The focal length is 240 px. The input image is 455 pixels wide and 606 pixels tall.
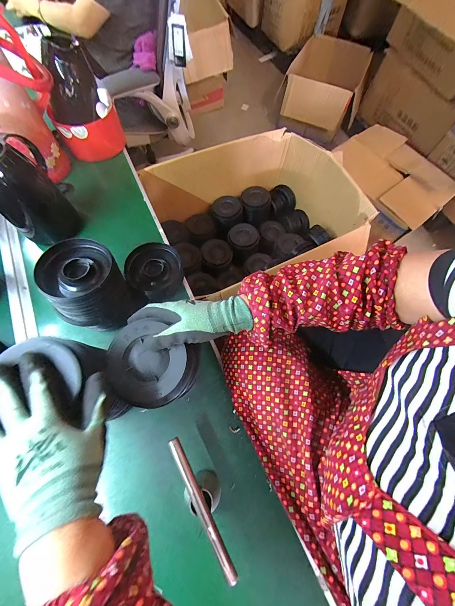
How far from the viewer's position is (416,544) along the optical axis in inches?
6.33

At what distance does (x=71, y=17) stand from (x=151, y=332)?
4.158ft

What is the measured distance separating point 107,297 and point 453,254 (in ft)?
1.643

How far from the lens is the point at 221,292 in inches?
23.63

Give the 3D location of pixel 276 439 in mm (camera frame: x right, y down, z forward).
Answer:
(78, 218, 386)

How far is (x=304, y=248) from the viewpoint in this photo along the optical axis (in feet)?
2.721

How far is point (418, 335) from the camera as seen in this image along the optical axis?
27.5 centimetres

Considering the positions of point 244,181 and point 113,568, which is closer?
point 113,568

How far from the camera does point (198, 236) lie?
93.6 cm

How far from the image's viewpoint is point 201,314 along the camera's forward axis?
330 millimetres

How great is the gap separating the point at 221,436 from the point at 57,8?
147.0 cm

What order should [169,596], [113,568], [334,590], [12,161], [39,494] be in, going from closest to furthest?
1. [113,568]
2. [39,494]
3. [334,590]
4. [169,596]
5. [12,161]

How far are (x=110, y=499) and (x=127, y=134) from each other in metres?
1.408

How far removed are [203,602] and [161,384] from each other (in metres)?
0.352

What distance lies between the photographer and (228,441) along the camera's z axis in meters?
0.454

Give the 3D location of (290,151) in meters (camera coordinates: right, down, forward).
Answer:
(0.227, -0.550, 0.874)

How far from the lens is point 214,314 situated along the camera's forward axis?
0.331m

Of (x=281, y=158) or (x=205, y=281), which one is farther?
(x=281, y=158)

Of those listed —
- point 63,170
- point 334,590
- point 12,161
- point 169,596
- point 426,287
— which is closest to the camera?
point 426,287

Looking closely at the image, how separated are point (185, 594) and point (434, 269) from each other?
57.5 centimetres

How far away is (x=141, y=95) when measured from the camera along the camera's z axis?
96.3 centimetres

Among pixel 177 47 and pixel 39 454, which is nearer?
pixel 39 454

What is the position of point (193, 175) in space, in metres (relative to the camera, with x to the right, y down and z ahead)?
(-0.123, -0.463, 0.879)
